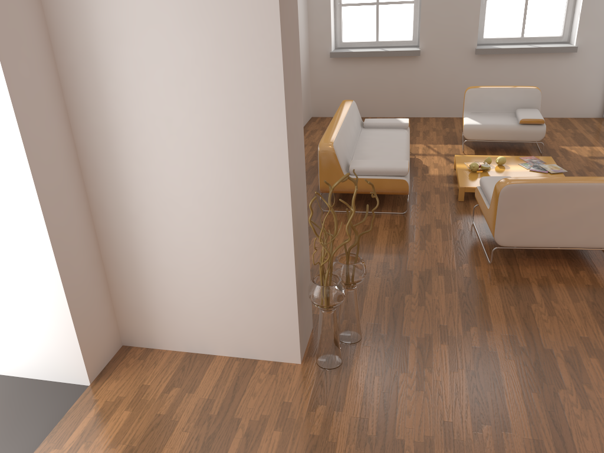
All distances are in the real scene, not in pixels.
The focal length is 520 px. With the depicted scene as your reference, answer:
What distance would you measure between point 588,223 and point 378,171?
1.76m

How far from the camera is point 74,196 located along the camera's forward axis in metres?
2.69

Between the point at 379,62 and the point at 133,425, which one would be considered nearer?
the point at 133,425

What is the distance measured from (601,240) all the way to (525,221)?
545 mm

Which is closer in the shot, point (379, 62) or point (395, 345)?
point (395, 345)

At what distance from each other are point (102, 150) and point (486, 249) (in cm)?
291

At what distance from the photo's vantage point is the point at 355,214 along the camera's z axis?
484cm

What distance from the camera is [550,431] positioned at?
96.5 inches

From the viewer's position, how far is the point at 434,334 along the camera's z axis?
10.4 feet

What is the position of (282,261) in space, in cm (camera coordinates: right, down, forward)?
(-10, 18, 271)

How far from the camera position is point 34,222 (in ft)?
8.19

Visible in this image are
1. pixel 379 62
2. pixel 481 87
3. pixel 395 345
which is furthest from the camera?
pixel 379 62

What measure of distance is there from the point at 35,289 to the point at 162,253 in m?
0.65

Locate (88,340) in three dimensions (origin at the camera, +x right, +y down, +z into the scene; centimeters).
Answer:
(-117, 62, 286)

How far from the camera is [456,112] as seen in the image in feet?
26.1

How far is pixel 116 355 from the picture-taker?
123 inches

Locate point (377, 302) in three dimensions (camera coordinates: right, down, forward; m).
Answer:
(0.51, 0.51, 3.50)

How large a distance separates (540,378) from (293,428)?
1.33 metres

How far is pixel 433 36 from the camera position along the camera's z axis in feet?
24.9

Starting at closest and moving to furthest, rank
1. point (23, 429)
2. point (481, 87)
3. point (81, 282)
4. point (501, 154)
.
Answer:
point (81, 282), point (23, 429), point (501, 154), point (481, 87)

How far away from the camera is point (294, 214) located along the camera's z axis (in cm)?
263

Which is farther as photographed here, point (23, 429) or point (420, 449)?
point (23, 429)

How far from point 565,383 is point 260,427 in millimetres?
1601
